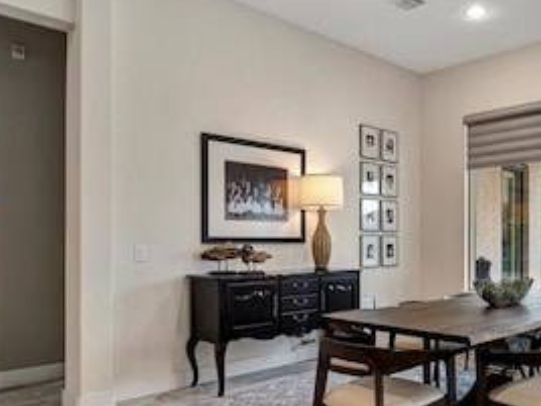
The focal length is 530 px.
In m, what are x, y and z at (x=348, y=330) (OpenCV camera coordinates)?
(0.42, 0.66, 2.69)

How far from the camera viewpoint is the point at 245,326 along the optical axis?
4.04m

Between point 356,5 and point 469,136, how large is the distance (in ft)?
6.52

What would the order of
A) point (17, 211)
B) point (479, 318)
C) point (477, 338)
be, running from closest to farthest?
point (477, 338) < point (479, 318) < point (17, 211)

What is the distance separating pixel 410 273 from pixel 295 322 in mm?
2114

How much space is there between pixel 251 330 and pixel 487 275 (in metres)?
2.77

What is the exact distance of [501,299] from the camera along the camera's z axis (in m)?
2.94

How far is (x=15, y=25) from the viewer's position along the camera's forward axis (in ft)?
15.8

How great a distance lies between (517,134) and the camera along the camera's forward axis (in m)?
5.04

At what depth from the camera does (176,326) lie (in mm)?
4287

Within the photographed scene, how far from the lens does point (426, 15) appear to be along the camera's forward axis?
4.56m

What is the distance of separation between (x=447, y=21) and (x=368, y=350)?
3519 mm

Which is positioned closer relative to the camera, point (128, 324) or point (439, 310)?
point (439, 310)

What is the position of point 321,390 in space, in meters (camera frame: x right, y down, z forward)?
(0.25, 0.85, 2.37)

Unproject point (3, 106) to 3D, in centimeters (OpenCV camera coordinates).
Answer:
(-192, -71, 473)

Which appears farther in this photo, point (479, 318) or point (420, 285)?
point (420, 285)

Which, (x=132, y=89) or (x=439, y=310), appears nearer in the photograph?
(x=439, y=310)

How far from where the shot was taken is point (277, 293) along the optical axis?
165 inches

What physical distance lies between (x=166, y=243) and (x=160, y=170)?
54 cm

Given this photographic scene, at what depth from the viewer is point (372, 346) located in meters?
2.26

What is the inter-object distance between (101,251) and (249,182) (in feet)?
4.35

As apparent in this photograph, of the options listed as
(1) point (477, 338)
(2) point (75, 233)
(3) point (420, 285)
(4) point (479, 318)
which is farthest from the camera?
(3) point (420, 285)

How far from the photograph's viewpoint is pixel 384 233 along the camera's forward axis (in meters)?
5.62
